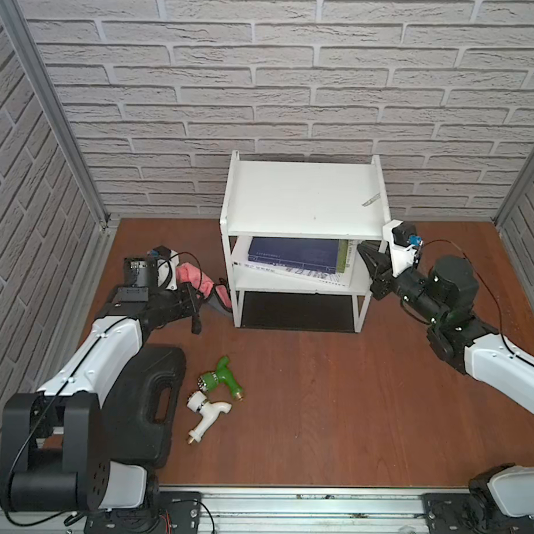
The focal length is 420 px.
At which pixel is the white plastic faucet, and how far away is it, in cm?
(208, 411), 86.0 cm
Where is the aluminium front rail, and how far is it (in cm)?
(259, 518), 77.0 cm
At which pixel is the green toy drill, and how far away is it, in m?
(208, 381), 0.883 m
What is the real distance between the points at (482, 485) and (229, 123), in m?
0.901
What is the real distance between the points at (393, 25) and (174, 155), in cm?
60.3
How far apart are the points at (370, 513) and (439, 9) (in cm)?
97.6
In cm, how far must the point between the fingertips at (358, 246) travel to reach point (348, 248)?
10.4
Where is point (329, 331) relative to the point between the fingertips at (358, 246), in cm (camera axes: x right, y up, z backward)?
-3.4, -19.5, -19.2
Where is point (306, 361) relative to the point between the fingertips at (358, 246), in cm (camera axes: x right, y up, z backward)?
-9.2, -25.6, -14.9
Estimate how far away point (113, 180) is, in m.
1.171
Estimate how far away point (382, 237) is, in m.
0.700
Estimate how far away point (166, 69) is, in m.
0.930
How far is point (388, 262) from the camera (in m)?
0.705
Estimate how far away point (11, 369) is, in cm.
85.8
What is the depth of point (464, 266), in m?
0.636
